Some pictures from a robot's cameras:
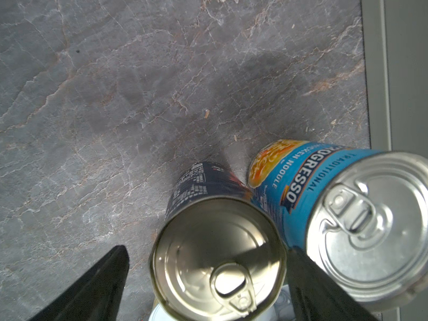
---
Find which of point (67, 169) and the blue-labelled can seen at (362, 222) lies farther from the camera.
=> point (67, 169)
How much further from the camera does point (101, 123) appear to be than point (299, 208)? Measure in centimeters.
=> 7.4
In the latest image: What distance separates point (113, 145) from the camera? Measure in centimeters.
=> 18.4
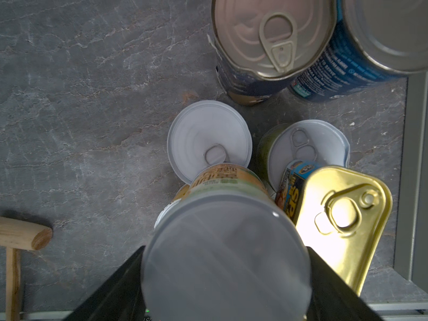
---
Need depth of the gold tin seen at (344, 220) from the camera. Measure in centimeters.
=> 10.9
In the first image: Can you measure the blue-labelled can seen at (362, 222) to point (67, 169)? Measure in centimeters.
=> 25.0
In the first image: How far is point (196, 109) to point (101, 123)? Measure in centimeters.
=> 9.9
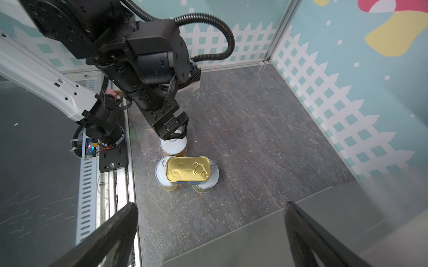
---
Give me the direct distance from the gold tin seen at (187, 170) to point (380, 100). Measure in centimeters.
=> 61.4
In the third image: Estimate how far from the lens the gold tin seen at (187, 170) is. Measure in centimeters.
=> 34.5
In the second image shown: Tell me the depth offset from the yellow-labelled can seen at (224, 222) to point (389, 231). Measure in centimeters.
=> 15.0
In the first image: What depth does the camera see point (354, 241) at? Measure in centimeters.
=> 10.4
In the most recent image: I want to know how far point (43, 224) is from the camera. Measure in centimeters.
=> 34.5
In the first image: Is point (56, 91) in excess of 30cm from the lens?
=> No
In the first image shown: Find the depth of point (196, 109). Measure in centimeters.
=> 18.7
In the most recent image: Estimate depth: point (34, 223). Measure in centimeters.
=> 34.3
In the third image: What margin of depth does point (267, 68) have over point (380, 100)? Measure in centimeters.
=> 29.7
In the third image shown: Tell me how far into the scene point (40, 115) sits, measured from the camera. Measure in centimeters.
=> 46.6
